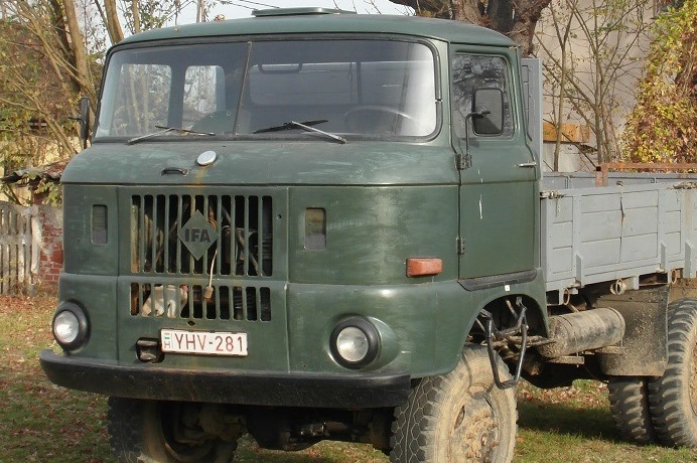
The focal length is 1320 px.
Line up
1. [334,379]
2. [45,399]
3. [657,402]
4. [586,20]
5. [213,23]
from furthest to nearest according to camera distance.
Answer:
[586,20], [45,399], [657,402], [213,23], [334,379]

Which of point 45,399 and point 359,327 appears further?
point 45,399

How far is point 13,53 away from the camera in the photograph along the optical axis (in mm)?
19662

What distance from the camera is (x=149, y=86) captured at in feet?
24.8

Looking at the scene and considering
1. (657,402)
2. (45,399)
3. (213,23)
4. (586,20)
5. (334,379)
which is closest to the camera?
(334,379)

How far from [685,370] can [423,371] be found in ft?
10.6

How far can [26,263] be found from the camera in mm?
19041

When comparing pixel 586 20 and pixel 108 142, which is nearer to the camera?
pixel 108 142

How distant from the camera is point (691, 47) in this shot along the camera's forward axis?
16011 millimetres

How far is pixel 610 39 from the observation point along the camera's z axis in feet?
75.6

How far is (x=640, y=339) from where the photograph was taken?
8983mm

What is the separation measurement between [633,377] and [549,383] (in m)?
0.58

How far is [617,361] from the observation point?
897cm

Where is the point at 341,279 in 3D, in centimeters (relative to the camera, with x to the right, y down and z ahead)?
(-3, 24, 656)

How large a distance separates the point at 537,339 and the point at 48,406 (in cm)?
453

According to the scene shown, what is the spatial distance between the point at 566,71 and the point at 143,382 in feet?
42.3

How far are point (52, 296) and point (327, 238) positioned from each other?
498 inches

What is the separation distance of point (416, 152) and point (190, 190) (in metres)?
1.17

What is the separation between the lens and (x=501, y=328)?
765cm

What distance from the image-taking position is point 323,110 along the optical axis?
7.01m

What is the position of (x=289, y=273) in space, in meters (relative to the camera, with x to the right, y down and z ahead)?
(-0.29, 0.21, 6.62)

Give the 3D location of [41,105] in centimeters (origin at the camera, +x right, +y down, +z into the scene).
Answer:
(-457, -189, 1983)

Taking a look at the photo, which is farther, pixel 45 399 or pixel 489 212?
pixel 45 399
